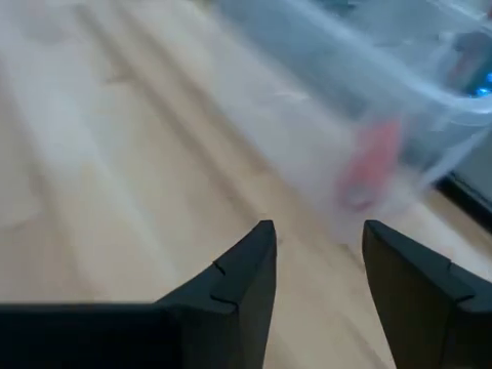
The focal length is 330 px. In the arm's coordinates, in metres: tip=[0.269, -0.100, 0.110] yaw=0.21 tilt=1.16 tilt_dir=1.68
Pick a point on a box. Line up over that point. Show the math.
Box: at (404, 92)
Where the gripper would land: (262, 362)
Offset right in the image: about 0.047 m
Offset up in the image: about 0.090 m
Image right, in the arm's axes = (cos(yaw), sin(yaw)) = (cos(0.21), sin(0.21)) = (0.978, 0.208)
Image up, in the arm's axes = (-sin(yaw), cos(yaw)) = (-0.208, 0.978)
Move = offset right * image right + offset up * image up = 0.047 * (0.978, 0.208) + 0.090 * (-0.208, 0.978) = (0.027, 0.098) m
Target = tip + move = (0.269, -0.100) + (0.027, 0.098) = (0.296, -0.002) m
Length of the move = sqrt(0.027^2 + 0.098^2) = 0.102 m
Lined up to begin with (within 0.02 m)? 0.102 >= 0.02, so no
